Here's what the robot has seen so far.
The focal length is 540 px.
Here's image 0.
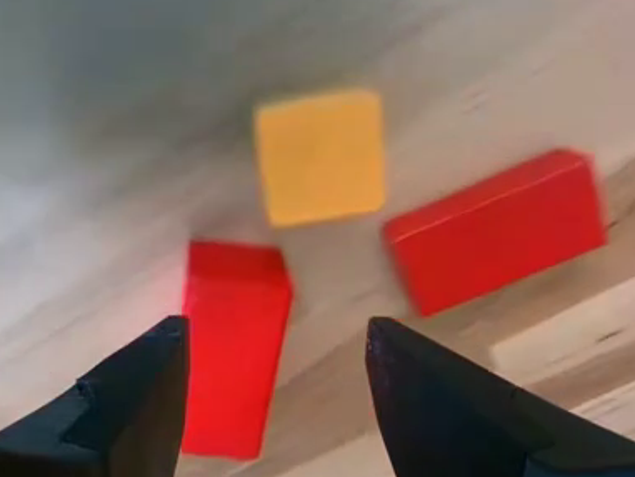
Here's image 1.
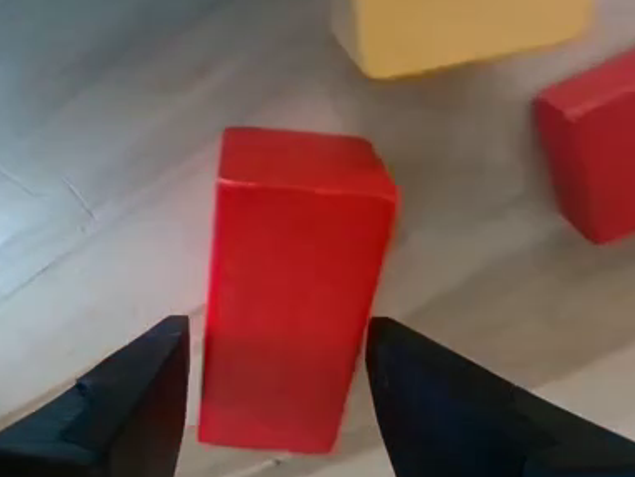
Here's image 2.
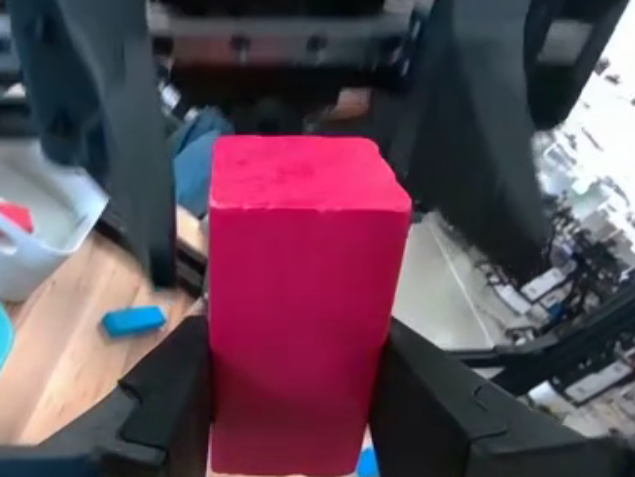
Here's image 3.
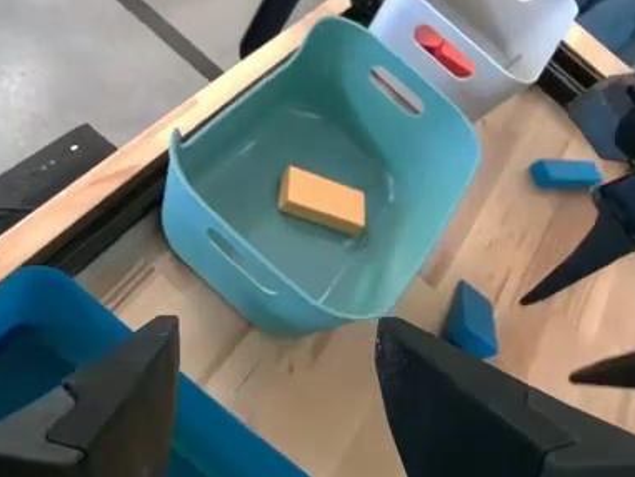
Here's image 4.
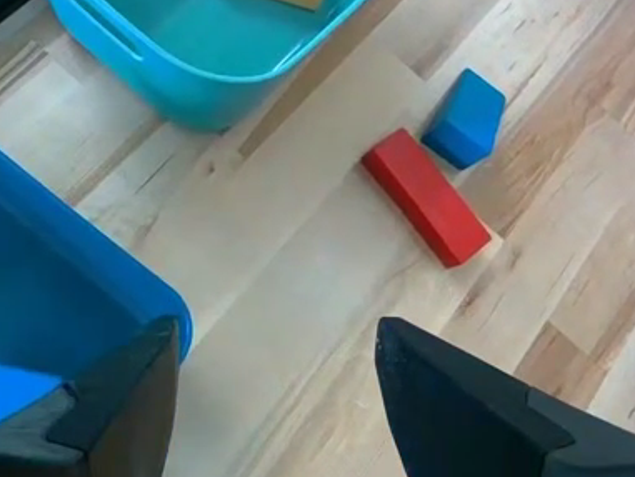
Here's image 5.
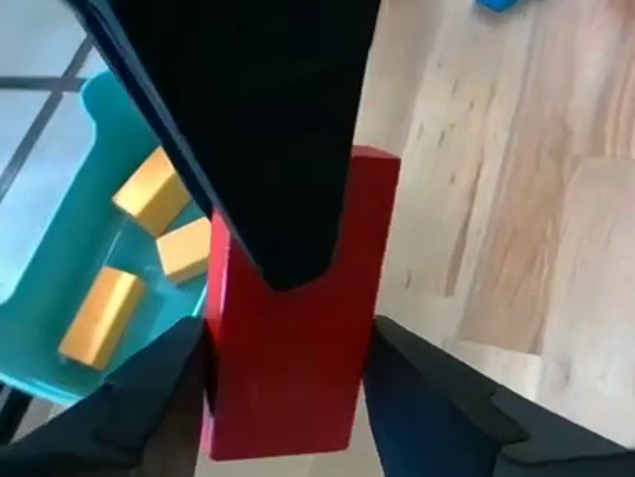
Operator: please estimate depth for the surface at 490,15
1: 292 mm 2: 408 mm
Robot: 2
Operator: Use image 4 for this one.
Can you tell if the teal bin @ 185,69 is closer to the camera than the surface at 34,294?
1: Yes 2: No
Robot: 1
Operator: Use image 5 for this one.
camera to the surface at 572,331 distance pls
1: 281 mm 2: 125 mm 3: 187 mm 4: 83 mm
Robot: 1
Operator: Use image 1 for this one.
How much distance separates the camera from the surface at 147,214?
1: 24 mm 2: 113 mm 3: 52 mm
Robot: 2
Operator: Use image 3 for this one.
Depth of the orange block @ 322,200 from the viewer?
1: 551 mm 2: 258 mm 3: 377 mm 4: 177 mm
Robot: 3
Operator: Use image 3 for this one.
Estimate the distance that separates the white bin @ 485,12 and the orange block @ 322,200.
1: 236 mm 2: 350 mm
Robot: 2
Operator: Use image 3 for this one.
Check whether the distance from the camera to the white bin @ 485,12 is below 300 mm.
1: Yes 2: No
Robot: 2
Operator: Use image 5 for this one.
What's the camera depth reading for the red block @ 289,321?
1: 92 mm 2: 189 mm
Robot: 1
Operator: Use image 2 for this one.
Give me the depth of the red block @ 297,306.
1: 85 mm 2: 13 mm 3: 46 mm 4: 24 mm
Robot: 1
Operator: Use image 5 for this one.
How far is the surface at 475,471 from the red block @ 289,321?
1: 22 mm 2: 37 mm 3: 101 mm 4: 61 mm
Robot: 2
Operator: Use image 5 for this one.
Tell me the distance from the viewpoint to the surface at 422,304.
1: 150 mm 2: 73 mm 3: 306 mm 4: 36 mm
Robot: 3
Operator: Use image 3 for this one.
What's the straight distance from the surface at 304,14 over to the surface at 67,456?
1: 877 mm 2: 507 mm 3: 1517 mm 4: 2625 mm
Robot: 2
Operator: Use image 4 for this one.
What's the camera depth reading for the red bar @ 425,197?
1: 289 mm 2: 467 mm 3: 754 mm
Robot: 1
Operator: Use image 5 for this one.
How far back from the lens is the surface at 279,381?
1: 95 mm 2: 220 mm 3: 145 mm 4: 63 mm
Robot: 1
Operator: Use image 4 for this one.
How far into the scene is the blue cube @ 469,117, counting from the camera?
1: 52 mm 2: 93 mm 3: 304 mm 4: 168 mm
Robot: 3
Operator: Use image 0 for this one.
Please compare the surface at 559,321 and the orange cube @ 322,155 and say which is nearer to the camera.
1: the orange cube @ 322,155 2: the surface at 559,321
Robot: 1
